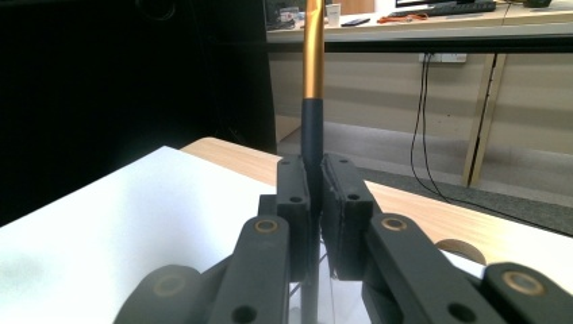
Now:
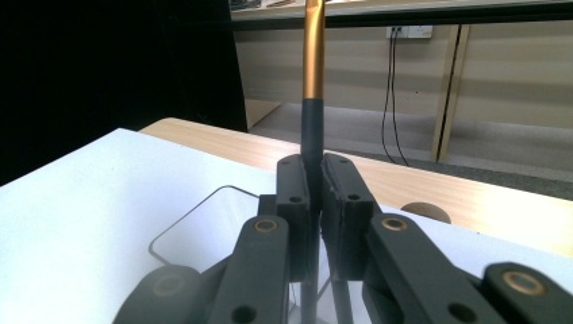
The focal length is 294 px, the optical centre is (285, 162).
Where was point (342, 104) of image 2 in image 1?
[371, 124]
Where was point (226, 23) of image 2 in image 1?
[261, 45]
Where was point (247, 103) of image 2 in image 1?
[278, 119]
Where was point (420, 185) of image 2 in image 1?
[454, 221]
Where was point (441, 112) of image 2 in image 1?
[474, 136]
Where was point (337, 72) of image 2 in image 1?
[367, 92]
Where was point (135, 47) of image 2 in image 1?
[177, 67]
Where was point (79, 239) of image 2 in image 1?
[131, 252]
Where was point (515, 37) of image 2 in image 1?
[557, 63]
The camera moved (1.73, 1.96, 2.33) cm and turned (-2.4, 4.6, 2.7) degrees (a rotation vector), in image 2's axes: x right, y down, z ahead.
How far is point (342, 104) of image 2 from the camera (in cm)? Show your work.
In image 1: (371, 124)
Lens distortion: small
Without the rotation = (371, 124) rotated by (2.4, -4.6, -2.7) degrees = (344, 109)
Disparity in y = 109 - 104 = 5 px, too small to triangulate
Estimated depth: about 150.3 cm
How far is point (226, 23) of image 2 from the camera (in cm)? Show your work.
In image 1: (261, 45)
Lens distortion: small
Without the rotation = (261, 45) rotated by (2.4, -4.6, -2.7) degrees = (230, 31)
Disparity in y = 31 - 23 = 8 px, too small to triangulate
Estimated depth: about 115.8 cm
